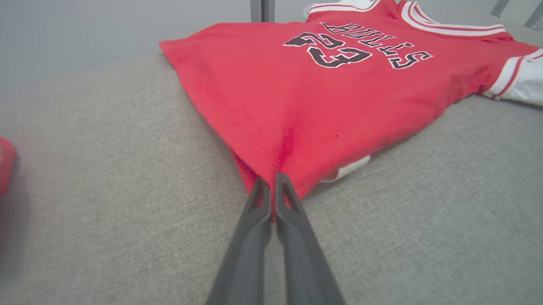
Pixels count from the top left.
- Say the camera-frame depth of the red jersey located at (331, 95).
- 17.8 cm
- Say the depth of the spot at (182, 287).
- 11.0 cm
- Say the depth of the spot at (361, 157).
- 14.2 cm
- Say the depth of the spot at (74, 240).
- 12.3 cm
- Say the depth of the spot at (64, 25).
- 43.1 cm
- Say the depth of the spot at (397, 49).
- 23.9 cm
